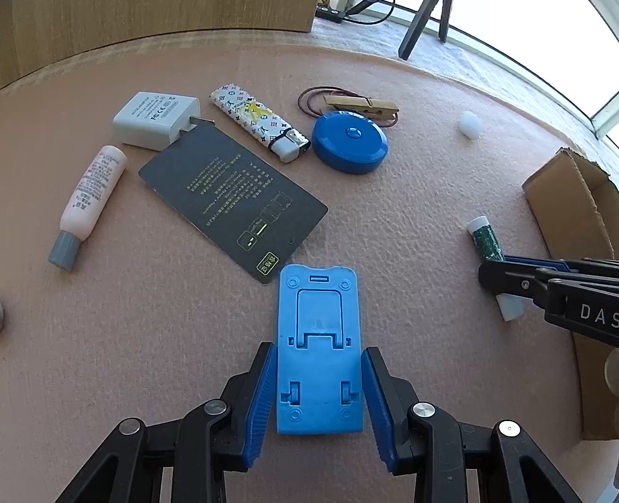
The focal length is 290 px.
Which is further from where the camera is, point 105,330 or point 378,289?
point 378,289

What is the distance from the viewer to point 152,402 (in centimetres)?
10.3

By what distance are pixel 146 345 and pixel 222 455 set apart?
7.4 cm

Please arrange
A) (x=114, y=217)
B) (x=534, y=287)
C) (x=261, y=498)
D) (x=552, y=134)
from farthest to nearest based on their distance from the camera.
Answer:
(x=552, y=134) > (x=114, y=217) > (x=534, y=287) > (x=261, y=498)

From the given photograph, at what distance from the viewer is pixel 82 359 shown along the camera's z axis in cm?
10.2

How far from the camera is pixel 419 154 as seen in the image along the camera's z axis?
0.20 metres

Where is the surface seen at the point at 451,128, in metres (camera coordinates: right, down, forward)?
(0.129, -0.116, 0.231)

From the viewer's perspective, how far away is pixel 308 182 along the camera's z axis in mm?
168

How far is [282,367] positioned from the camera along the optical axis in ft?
0.38

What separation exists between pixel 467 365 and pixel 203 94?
254 millimetres

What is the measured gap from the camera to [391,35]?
0.32 meters

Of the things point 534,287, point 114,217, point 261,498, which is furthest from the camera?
point 114,217

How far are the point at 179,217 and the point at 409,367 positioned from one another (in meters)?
0.14

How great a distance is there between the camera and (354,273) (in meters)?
0.14

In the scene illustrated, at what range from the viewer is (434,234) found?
0.565 ft

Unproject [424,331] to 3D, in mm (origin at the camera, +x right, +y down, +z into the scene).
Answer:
(61, 42, 143)

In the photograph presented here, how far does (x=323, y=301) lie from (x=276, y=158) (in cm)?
9.3

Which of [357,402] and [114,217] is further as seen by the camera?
[114,217]

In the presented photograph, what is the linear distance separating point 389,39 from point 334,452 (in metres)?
0.44

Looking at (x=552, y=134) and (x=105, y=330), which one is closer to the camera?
(x=105, y=330)

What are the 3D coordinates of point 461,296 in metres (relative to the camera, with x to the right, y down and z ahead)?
(0.091, 0.026, 0.157)

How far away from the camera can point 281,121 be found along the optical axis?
0.567 ft

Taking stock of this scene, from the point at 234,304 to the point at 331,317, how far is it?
45mm
